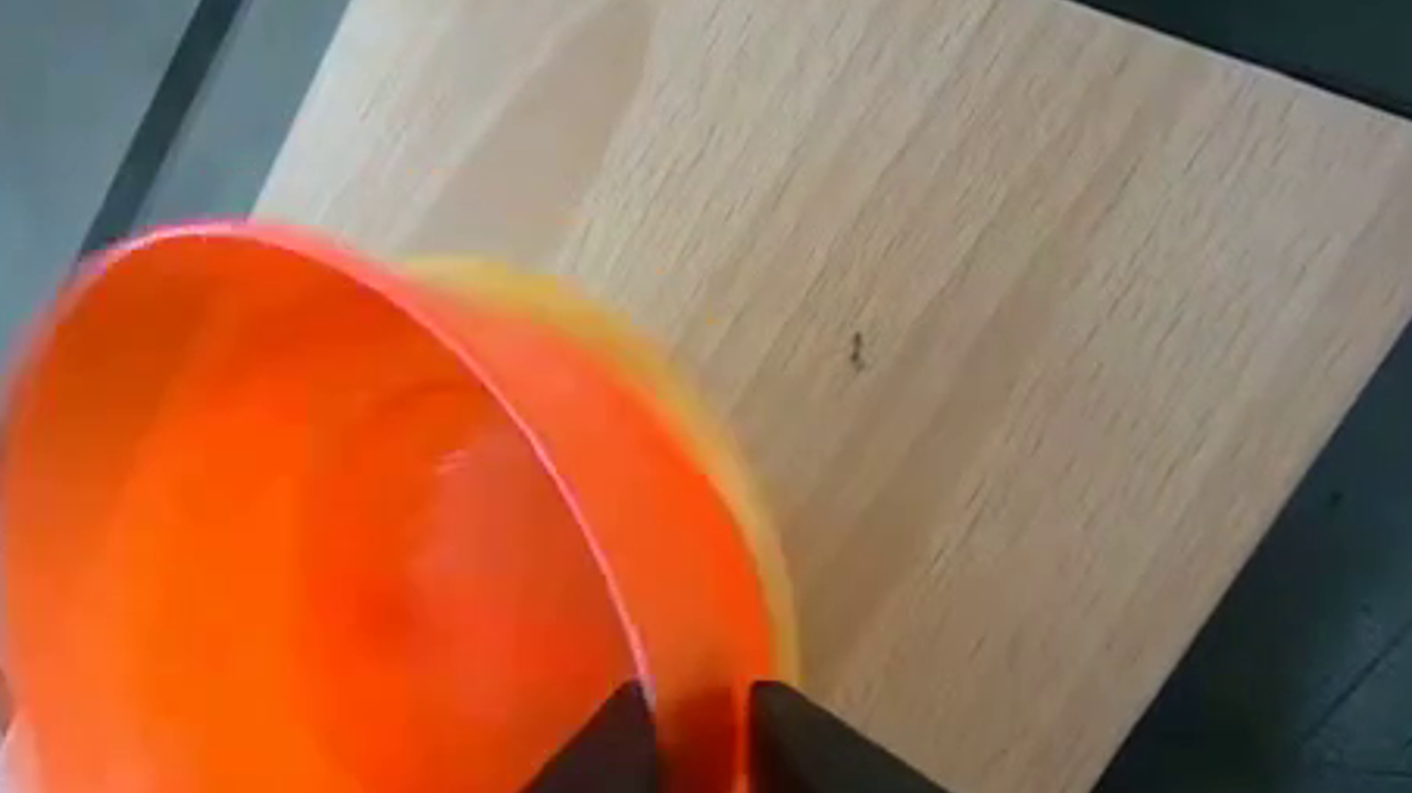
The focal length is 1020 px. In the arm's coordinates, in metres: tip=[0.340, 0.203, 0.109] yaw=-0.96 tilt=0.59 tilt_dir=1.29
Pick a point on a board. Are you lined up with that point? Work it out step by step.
Board: pixel (1016, 348)
Spot straight below the gripper: (828, 697)
Error right in the picture: about 0.031 m
Error up in the picture: about 0.055 m
Picture right, in the arm's axes = (cos(yaw), sin(yaw)) = (cos(-0.96), sin(-0.96)) = (0.574, -0.819)
Picture up, in the arm's axes = (-sin(yaw), cos(yaw)) = (0.819, 0.574)
Move = error right * picture right + error up * picture up = 0.031 * (0.574, -0.819) + 0.055 * (0.819, 0.574) = (0.063, 0.006) m
Target = tip + move = (0.340, 0.203) + (0.063, 0.006) = (0.403, 0.209) m
Length of the move = sqrt(0.063^2 + 0.006^2) = 0.063 m
Lined up (within 0.02 m)? 0.063 >= 0.02, so no
